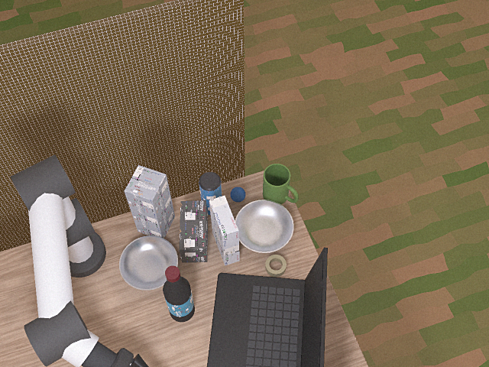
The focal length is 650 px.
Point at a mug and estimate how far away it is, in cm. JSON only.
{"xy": [278, 178], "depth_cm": 167.0}
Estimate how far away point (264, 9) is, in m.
2.997
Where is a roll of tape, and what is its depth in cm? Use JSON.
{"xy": [278, 259], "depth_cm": 157.4}
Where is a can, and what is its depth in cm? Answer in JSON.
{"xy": [209, 187], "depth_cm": 153.7}
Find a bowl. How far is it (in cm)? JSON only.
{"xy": [147, 262], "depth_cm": 158.2}
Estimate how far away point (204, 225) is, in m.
1.548
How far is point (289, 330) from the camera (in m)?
1.487
